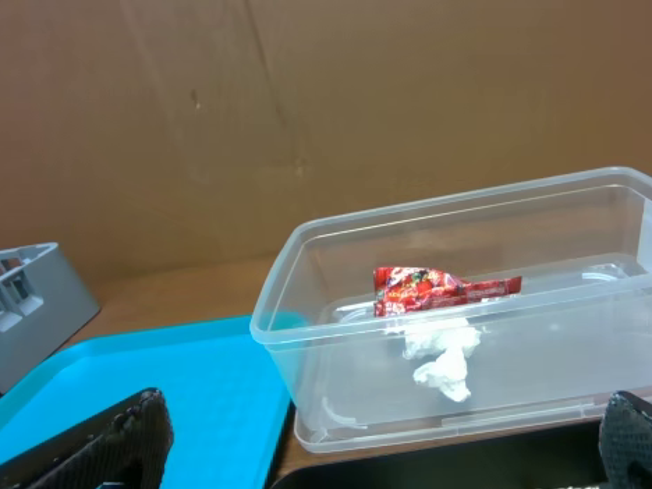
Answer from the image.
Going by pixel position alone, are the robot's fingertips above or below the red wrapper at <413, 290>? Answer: below
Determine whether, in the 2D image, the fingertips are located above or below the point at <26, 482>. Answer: above
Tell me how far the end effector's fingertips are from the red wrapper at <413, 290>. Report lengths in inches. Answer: 12.7 in
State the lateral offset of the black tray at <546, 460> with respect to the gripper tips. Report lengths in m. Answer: right: 0.091 m
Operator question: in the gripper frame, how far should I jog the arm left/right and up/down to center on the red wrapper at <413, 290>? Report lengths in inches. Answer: right: 1.0 in, down: 5.4 in
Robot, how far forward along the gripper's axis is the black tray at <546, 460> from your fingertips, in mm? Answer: 110 mm
